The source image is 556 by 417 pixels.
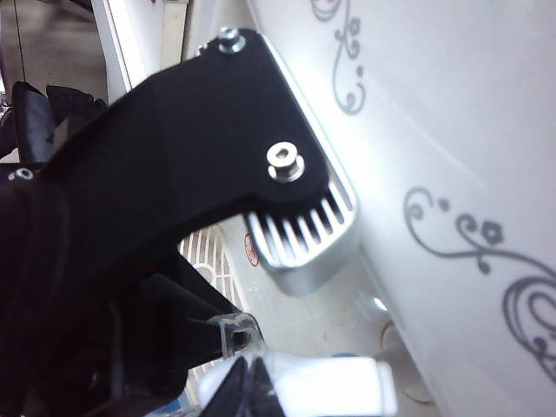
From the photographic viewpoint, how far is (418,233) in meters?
0.090

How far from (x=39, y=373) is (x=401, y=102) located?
0.113 metres

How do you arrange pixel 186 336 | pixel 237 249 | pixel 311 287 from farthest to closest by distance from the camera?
pixel 237 249, pixel 186 336, pixel 311 287

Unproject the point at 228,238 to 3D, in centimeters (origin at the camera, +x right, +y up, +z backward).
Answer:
(-4.9, -2.8, -35.4)

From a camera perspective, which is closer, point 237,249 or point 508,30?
point 508,30

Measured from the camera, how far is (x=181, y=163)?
8.3 cm

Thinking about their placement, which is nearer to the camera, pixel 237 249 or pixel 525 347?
pixel 525 347

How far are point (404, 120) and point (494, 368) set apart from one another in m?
0.055

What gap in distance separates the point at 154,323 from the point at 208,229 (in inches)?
9.60

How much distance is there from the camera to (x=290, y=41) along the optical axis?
0.126 m

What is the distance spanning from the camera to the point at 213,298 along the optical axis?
0.165m

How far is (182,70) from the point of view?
9.8 cm

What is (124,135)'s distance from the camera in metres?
0.098

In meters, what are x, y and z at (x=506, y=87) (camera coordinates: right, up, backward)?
(0.038, 0.020, -0.068)

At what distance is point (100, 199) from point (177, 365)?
0.054 m

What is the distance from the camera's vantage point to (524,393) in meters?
0.074

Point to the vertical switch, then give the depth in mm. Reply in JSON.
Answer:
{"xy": [299, 387], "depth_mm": 100}

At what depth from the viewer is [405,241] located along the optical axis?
3.70 inches
